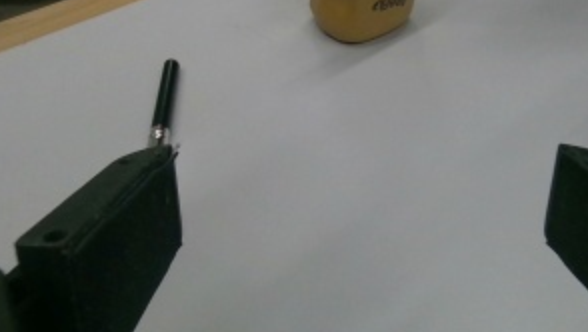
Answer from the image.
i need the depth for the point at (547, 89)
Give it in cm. 29.2 cm
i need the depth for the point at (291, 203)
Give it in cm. 25.1 cm
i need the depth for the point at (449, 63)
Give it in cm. 31.7 cm
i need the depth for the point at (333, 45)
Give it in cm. 34.2 cm
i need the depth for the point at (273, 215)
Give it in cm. 24.7 cm
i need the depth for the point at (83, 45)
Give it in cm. 36.6 cm
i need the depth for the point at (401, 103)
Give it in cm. 29.5 cm
